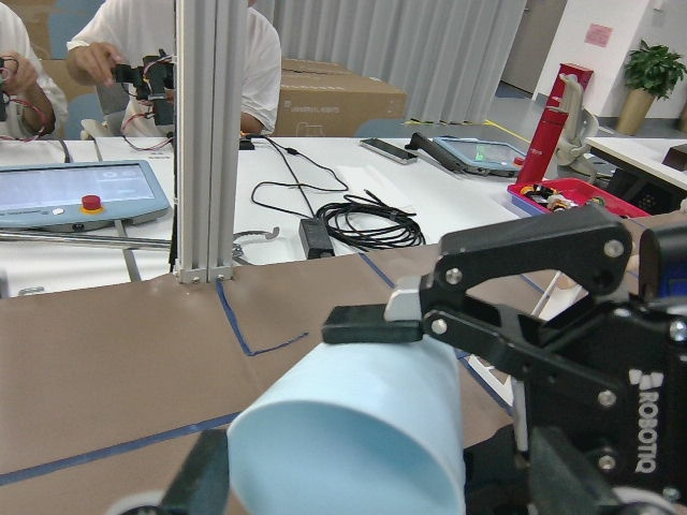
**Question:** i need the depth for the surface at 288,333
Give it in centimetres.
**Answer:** 59.0 centimetres.

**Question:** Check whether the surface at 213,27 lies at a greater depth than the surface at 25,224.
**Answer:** No.

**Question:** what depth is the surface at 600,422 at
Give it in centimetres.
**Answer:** 18.2 centimetres.

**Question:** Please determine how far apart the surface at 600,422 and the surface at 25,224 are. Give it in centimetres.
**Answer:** 82.6 centimetres.

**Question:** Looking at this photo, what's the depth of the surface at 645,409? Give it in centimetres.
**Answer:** 17.7 centimetres.

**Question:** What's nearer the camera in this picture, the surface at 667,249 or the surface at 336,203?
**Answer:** The surface at 667,249.

